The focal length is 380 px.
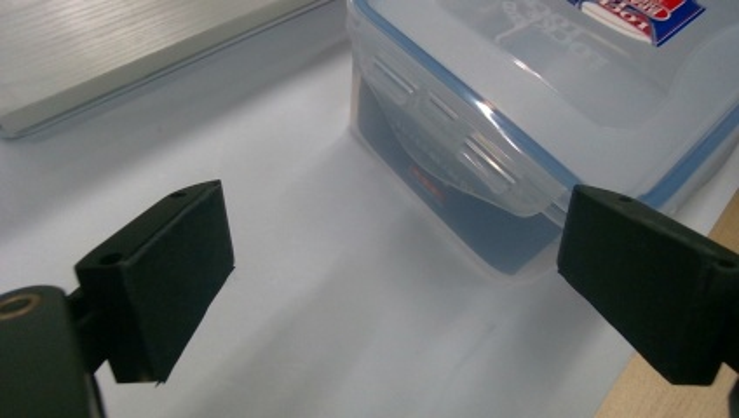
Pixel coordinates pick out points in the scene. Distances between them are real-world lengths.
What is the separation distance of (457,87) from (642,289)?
0.07m

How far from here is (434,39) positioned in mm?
121

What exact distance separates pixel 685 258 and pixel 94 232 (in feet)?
0.60

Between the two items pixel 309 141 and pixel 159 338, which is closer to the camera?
pixel 159 338

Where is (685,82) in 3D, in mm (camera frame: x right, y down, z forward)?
(104, -42, 123)

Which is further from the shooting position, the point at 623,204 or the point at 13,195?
the point at 13,195

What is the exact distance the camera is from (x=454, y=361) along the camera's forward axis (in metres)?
0.14

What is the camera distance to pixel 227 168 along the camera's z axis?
0.558ft

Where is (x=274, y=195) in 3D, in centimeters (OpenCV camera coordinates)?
(-4.2, -0.6, 16.6)

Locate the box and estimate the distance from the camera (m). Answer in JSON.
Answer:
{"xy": [523, 112], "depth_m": 0.107}

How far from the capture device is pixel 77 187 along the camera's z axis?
15.7 centimetres

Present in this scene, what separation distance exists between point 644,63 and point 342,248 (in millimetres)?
126

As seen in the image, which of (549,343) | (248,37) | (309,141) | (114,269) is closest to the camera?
(114,269)

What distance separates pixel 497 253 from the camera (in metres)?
0.15

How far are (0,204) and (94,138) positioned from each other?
4.3 centimetres

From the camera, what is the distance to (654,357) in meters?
0.07

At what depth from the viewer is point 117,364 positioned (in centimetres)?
6.8

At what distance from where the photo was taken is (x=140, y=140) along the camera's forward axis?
0.17 m
